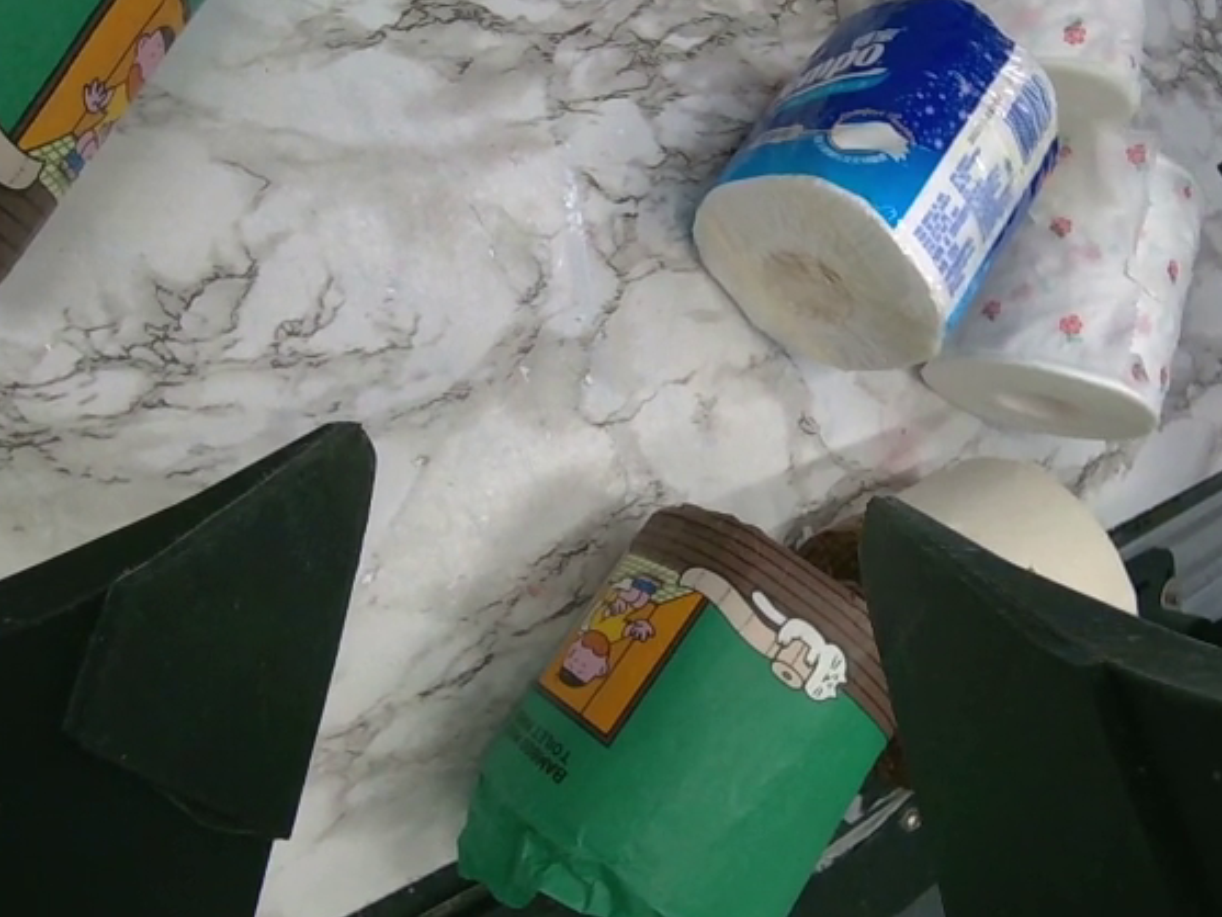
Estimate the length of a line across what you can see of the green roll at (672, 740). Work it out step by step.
Physical span ≈ 10.9 cm
Edges: (549, 667), (831, 836)
Apparent span = √((831 − 549)² + (836 − 667)²) = 329 px
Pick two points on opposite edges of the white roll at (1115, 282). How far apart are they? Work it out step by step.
Physical span ≈ 14.2 cm
Edges: (1018, 428), (1186, 176)
Apparent span = √((1186 − 1018)² + (428 − 176)²) = 303 px
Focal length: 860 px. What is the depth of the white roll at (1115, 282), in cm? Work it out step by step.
Depth = focal length × physical span ÷ apparent span = 860 × 14.2 ÷ 303 = 40.3 cm
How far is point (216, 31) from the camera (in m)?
0.266
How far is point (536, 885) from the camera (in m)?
0.248
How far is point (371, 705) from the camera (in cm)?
29.9
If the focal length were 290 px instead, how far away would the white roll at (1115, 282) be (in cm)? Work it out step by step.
Depth = focal length × physical span ÷ apparent span = 290 × 14.2 ÷ 303 = 13.6 cm
